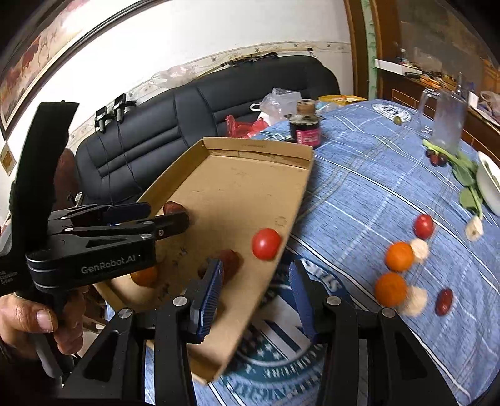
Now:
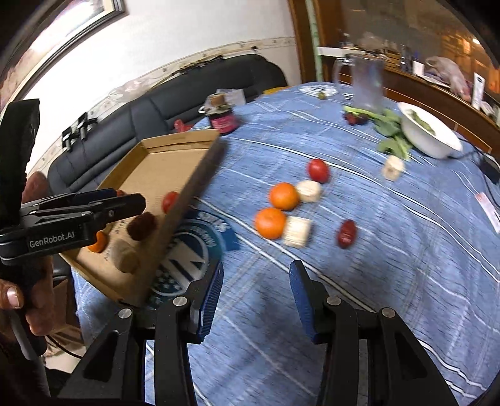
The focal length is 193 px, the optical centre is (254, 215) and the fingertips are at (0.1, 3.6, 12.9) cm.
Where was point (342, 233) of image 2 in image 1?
[444, 304]
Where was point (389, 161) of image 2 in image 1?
[474, 223]
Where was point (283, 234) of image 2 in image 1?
[403, 304]
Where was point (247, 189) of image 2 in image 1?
[354, 236]
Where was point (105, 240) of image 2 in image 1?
[157, 271]
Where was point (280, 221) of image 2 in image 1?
[402, 290]
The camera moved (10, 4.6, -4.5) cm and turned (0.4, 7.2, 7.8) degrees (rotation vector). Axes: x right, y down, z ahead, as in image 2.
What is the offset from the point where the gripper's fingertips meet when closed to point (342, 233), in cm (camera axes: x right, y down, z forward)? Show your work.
Match in image 1: (444, 304)
Lens distortion: too large to triangulate
Depth by eye ~ 17.0 cm
Right of the camera ~ 8.4 cm
Down from the camera ~ 1.8 cm
Offset = (right, down, depth) - fingertips = (8.4, 1.8, 17.0) - (0.1, 3.6, 12.9) = (8.3, -1.8, 4.1) cm
Would the fingertips close on that exact spot? no
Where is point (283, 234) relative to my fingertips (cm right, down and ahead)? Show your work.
Match in image 1: (403, 304)
Lens distortion: too large to triangulate
Depth by eye ~ 18.6 cm
Right of the camera = (x - centre x) * depth / focal length = (283 - 254) * 18.6 / 193 = 2.8 cm
Down from the camera = (y - centre y) * depth / focal length = (234 - 215) * 18.6 / 193 = 1.8 cm
Offset = (right, down, depth) - fingertips = (2.8, 1.8, 18.6) - (0.1, 3.6, 12.9) = (2.7, -1.8, 5.7) cm
Would the fingertips close on that exact spot? no
